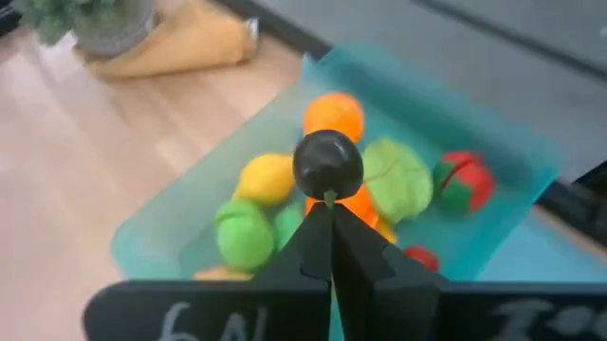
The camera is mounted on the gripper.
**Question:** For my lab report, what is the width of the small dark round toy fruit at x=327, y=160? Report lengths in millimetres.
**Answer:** About 26 millimetres, judging by the image.

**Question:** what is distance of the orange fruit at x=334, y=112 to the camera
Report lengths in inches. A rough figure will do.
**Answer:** Somewhere near 10 inches.

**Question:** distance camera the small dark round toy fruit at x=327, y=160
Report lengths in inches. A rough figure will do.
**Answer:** Somewhere near 4 inches.

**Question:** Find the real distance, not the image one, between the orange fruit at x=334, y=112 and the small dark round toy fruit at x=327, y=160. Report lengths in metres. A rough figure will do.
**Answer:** About 0.15 metres, straight-line.

